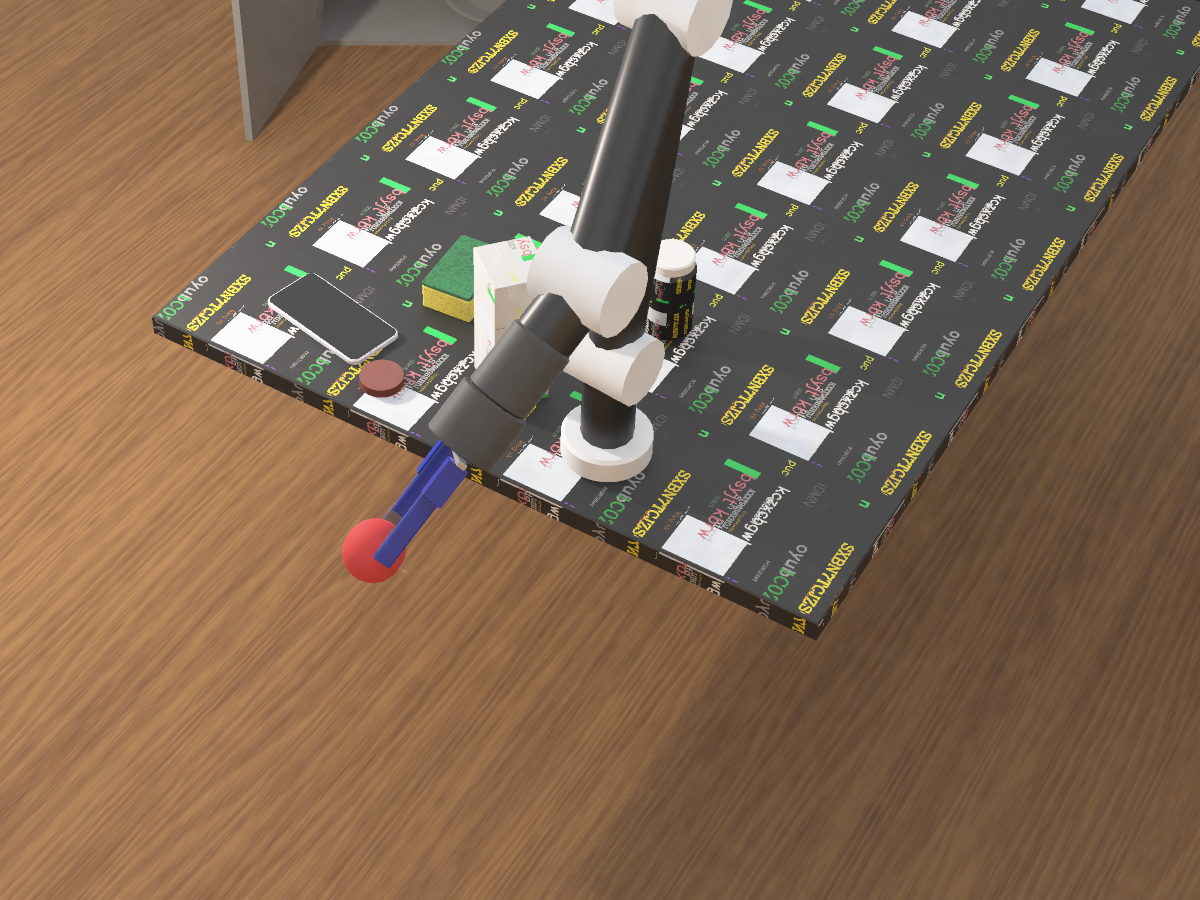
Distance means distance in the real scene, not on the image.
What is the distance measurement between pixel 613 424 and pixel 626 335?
129mm

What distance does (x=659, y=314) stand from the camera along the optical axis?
260.2 cm

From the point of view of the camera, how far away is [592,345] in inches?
92.96

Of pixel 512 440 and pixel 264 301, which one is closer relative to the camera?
pixel 512 440

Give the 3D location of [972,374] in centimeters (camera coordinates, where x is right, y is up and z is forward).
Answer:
(44.9, 9.1, 261.5)

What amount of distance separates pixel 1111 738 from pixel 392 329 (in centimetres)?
120.4

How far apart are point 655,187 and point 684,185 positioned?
0.623 m

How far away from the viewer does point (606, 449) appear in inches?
96.71

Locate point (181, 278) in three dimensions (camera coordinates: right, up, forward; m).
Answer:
(-0.708, 0.290, 3.671)

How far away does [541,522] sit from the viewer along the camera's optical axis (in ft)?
10.866

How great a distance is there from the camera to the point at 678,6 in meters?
2.088

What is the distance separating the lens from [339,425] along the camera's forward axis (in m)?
3.441

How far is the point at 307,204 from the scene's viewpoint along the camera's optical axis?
279.2 cm

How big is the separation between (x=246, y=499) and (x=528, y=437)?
0.935m

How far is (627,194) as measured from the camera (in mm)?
2093

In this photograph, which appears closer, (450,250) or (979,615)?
(450,250)

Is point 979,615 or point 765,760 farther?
point 979,615
